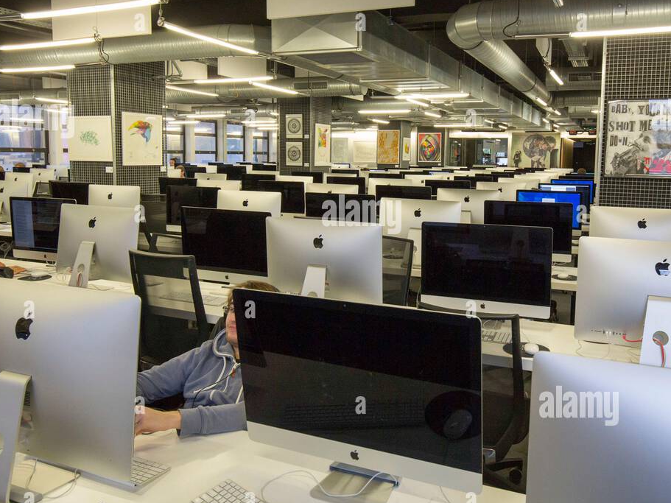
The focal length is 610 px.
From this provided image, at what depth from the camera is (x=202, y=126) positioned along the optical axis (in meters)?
27.1

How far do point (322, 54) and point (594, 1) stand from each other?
3.12m

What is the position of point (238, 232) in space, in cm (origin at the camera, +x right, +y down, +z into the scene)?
(-63, -12, 399)

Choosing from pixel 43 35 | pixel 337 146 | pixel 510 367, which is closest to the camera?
pixel 510 367

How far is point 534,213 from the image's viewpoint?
491cm

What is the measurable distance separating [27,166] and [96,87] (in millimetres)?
7293

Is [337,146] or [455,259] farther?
[337,146]

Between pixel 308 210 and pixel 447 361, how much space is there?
5206 millimetres

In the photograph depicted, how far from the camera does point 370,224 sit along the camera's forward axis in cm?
299

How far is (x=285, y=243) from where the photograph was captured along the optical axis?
3219 millimetres

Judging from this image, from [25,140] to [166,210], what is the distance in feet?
50.4

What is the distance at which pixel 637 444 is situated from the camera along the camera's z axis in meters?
1.09

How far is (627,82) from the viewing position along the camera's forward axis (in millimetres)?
7562

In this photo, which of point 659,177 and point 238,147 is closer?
point 659,177

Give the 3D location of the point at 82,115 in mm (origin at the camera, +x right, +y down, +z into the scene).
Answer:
(-4548, -2461, 11176)

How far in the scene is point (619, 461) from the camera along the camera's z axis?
1.11m

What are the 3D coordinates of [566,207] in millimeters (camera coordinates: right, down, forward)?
(1837, -352, 4763)

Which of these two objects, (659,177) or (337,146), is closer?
(659,177)

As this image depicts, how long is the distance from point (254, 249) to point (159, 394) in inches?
61.8

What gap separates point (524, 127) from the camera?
24.1 metres

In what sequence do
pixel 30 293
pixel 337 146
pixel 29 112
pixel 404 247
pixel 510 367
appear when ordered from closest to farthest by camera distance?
pixel 30 293
pixel 510 367
pixel 404 247
pixel 29 112
pixel 337 146

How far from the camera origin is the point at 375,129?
28.9 m

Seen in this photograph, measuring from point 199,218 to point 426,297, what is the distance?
1.66 m
